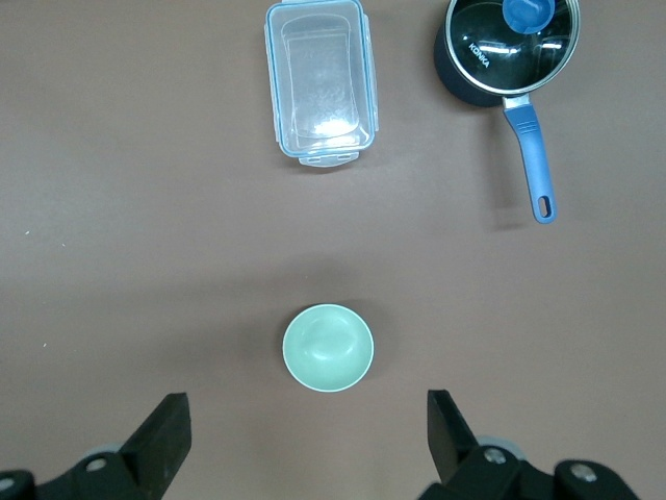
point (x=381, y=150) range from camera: 23.9 inches
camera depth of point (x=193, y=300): 25.0 inches
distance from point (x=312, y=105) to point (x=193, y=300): 13.7 inches
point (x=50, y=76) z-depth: 23.6 inches
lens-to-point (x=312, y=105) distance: 21.5 inches
